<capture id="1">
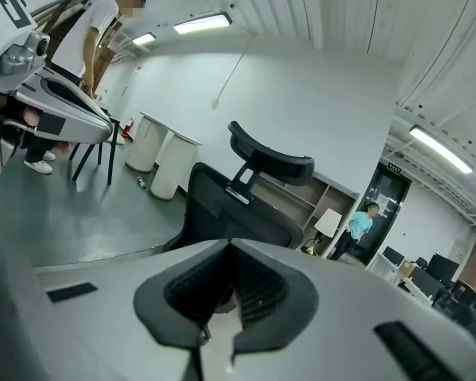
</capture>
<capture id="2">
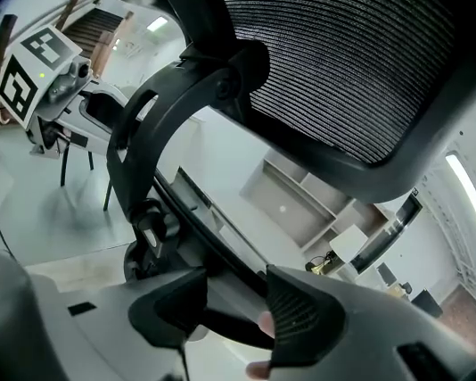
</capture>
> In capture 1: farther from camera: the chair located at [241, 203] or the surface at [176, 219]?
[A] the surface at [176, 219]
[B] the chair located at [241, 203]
A
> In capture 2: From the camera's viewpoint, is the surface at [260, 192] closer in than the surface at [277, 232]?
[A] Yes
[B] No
B
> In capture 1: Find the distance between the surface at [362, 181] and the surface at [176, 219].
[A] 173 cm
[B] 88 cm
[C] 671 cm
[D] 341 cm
A
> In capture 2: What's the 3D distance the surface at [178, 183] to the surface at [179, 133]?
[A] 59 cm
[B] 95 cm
A
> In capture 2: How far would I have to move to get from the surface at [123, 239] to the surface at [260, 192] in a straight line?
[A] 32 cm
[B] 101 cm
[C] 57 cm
B
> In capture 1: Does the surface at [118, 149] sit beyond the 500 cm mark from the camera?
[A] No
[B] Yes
A
